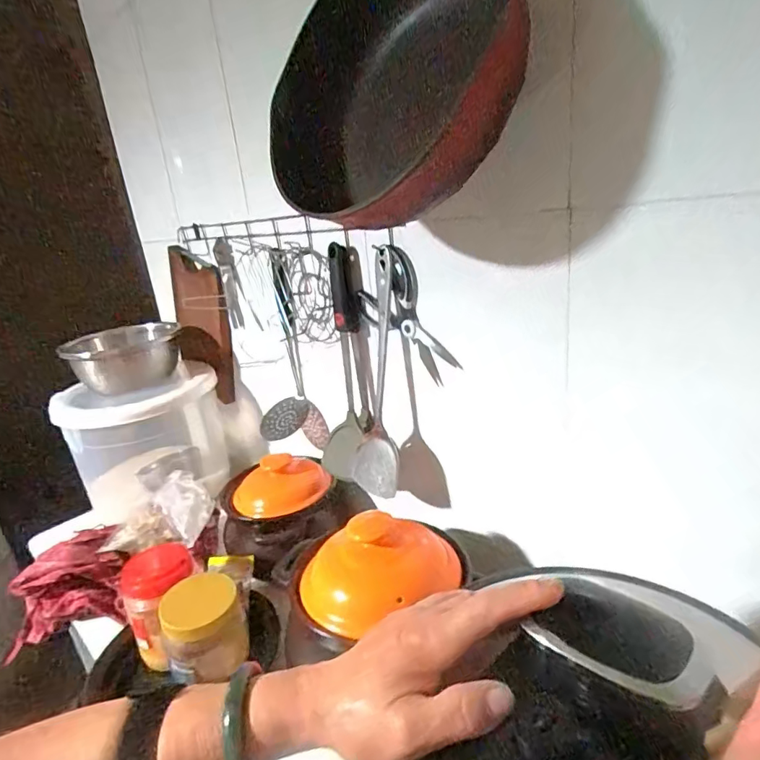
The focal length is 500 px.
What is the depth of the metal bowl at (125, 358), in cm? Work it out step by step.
Edge pixels: (57, 355), (180, 331)
Actual size ≈ 27.2 cm
Size in pixels = √((180 − 57)² + (355 − 331)²) = 125 px
Depth = focal length × actual size / size in pixels = 500 × 27.2 / 125 = 108.8 cm
